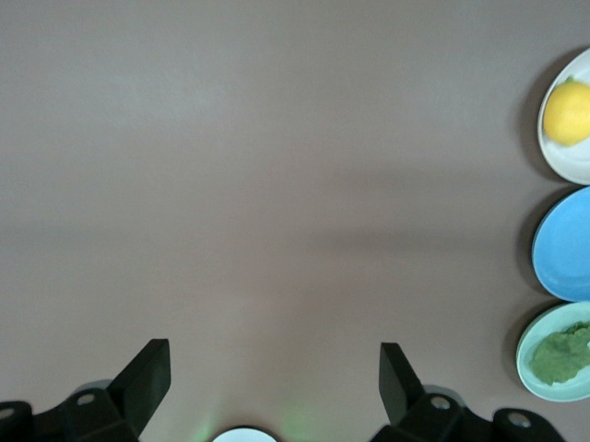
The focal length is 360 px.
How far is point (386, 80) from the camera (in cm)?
50.0
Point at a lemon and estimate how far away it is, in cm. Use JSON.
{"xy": [567, 113], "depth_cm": 47.3}
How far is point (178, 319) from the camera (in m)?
0.591
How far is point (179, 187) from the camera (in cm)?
53.2
